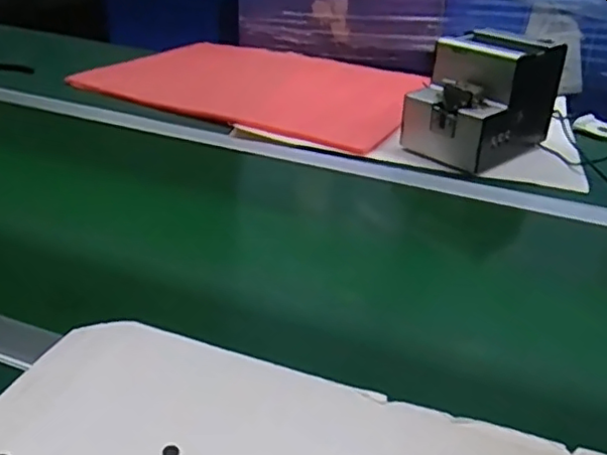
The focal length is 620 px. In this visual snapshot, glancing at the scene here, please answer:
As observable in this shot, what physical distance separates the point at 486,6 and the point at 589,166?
1.361 feet

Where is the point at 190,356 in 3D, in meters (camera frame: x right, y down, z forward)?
(-0.083, 0.095, 0.457)

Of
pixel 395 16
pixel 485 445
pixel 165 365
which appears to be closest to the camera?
pixel 485 445

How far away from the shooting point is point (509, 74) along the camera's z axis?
780 mm

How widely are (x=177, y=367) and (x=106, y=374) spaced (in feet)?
0.166

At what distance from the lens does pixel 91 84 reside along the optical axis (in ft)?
3.457

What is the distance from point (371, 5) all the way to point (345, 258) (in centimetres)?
66.3

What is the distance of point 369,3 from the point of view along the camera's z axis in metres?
1.172

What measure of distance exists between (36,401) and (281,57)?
37.69 inches

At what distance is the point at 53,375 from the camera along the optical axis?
1.457ft

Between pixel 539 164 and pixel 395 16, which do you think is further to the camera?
pixel 395 16

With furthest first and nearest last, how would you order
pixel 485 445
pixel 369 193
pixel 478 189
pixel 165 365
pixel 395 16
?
pixel 369 193 > pixel 395 16 > pixel 478 189 > pixel 165 365 > pixel 485 445

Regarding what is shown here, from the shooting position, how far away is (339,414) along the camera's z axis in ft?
1.397

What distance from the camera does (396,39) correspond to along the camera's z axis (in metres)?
1.191

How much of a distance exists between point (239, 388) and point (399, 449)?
0.116 metres

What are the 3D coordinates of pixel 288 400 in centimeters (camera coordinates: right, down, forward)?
(-1.0, 12.0, 43.2)

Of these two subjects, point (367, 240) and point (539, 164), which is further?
point (367, 240)

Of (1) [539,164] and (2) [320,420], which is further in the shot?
(1) [539,164]

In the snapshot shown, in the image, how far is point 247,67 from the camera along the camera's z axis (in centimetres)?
124.2

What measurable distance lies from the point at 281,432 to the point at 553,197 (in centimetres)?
53.4

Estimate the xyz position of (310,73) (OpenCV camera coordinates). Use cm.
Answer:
(1.2, -29.0, 117.3)

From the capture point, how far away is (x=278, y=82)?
1165 mm

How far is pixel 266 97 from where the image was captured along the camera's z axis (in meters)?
1.118
